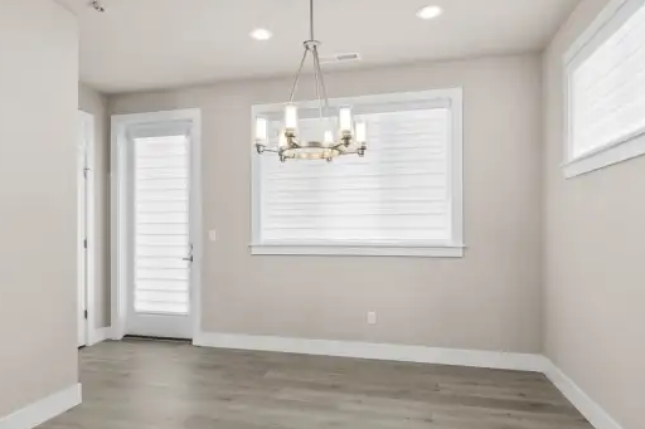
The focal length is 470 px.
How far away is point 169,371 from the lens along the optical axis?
405 centimetres

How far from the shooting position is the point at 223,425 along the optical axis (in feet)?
9.67

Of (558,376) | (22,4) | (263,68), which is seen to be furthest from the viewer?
(263,68)

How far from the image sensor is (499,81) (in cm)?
431

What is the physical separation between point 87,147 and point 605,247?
478 cm

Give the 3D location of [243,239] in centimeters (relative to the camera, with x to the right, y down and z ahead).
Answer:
(-82, 26, 489)

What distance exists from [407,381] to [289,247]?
1718 mm

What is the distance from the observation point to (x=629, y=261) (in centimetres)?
256

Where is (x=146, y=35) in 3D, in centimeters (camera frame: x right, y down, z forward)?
(-138, -141, 367)

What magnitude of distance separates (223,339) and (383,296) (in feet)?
5.74

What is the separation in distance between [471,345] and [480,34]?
2.68m

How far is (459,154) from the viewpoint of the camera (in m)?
4.37

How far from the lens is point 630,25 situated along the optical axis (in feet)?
8.54

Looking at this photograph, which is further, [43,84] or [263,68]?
[263,68]

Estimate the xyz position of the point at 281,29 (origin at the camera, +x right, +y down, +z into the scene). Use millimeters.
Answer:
(-316, -1418, 3617)

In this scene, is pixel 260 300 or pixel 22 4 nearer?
pixel 22 4

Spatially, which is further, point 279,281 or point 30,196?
point 279,281

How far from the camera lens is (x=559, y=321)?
3.74m

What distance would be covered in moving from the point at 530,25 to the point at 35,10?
3494 mm

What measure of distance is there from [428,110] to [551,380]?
2550 millimetres

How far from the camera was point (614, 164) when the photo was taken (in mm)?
2731

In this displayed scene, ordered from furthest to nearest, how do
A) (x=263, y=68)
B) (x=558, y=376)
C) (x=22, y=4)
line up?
(x=263, y=68), (x=558, y=376), (x=22, y=4)

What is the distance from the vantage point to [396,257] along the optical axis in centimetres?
452
